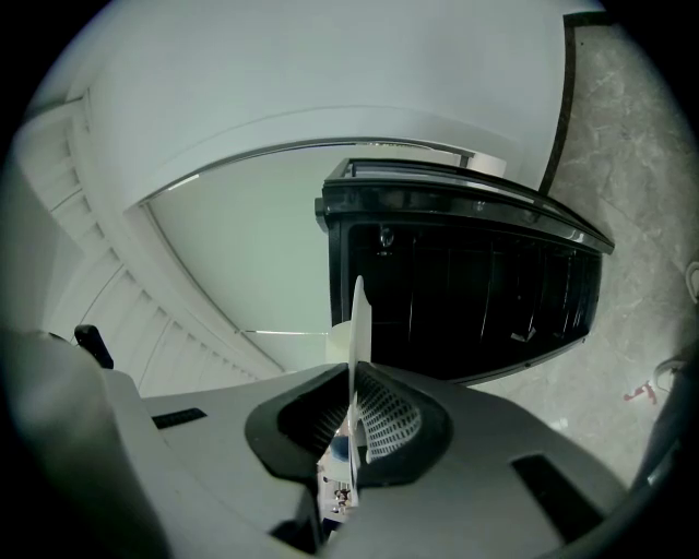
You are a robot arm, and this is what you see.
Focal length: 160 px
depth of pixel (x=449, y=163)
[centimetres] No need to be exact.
Approximately 75 centimetres
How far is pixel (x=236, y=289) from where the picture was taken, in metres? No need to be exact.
Approximately 1.42 metres
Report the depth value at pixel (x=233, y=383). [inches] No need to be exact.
Approximately 78 inches
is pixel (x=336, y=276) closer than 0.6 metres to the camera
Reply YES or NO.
YES
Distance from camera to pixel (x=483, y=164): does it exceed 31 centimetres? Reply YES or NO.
YES
